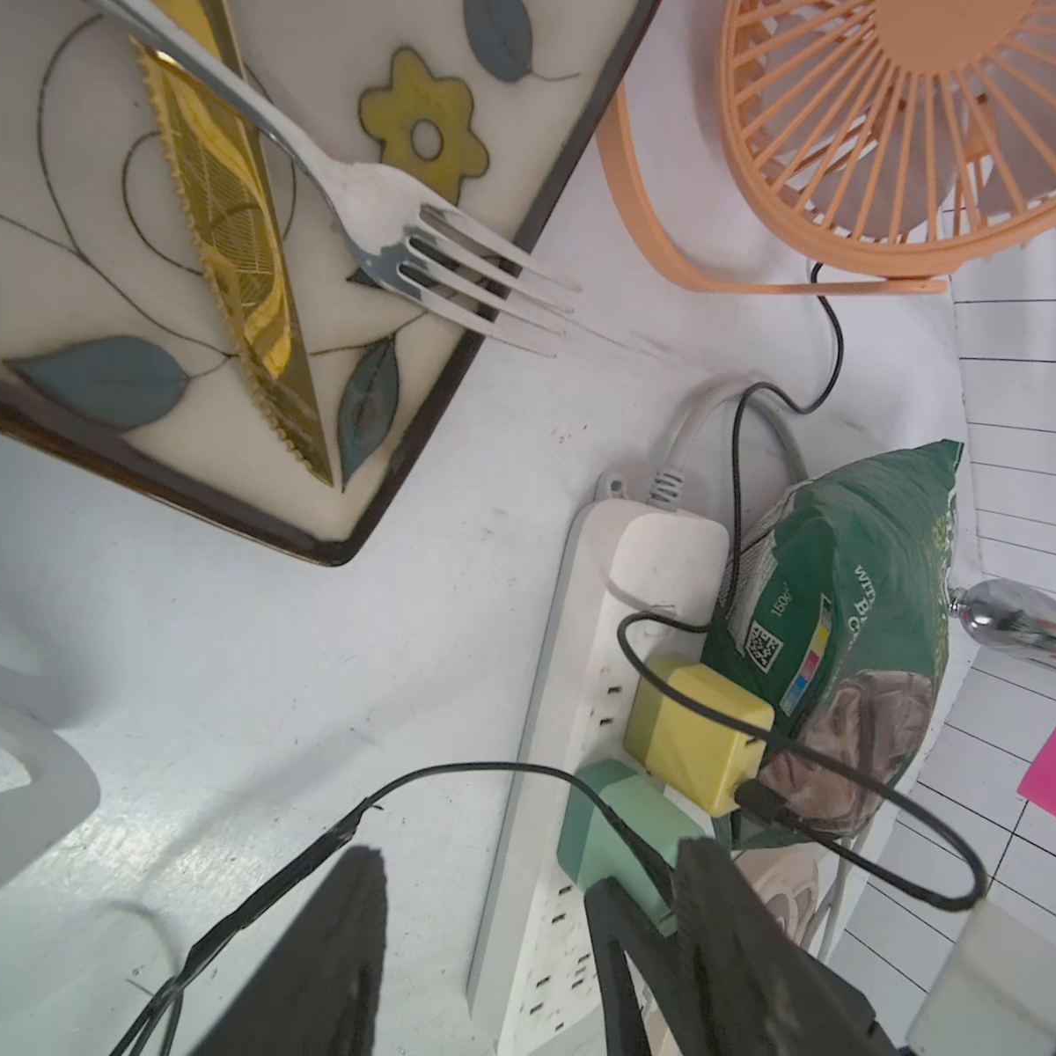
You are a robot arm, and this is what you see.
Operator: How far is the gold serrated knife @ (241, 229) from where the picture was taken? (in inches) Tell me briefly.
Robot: The camera is separated from the gold serrated knife @ (241, 229) by 4.9 in.
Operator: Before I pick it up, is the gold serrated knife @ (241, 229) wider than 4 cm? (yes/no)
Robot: No
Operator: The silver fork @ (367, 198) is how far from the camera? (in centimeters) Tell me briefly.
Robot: The silver fork @ (367, 198) has a depth from the camera of 13.8 cm.
